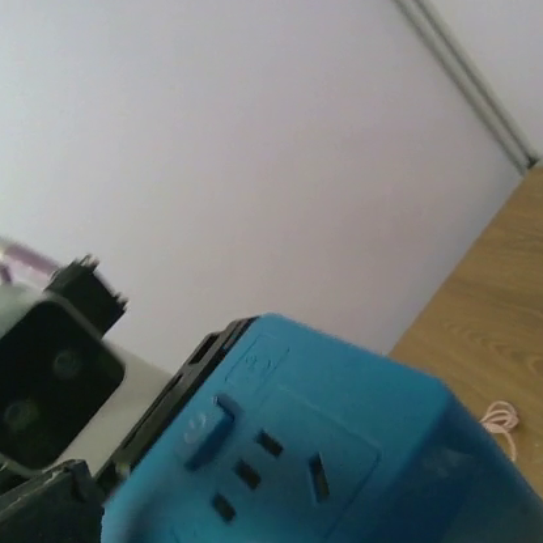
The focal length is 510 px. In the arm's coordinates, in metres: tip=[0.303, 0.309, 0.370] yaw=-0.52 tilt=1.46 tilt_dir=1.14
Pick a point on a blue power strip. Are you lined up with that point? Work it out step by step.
Blue power strip: pixel (323, 484)
Where the gripper would land, going straight down: (344, 485)
Error right in the picture ~ 0.007 m (as if seen from straight overhead; perspective puts the point's pixel left of the landing spot)
Error up in the picture ~ -0.011 m
Picture right, in the arm's axes = (cos(yaw), sin(yaw)) = (cos(-0.52), sin(-0.52)) = (0.868, -0.497)
Picture up, in the arm's axes = (-sin(yaw), cos(yaw)) = (0.497, 0.868)
Move = error right * picture right + error up * picture up = 0.007 * (0.868, -0.497) + (-0.011) * (0.497, 0.868) = (0.001, -0.013) m
New position = tip + move = (0.303, 0.309) + (0.001, -0.013) = (0.304, 0.296) m
Distance to move = sqrt(0.001**2 + (-0.013)**2) = 0.013 m
Lined up (within 0.02 m)? 0.013 < 0.02, so yes
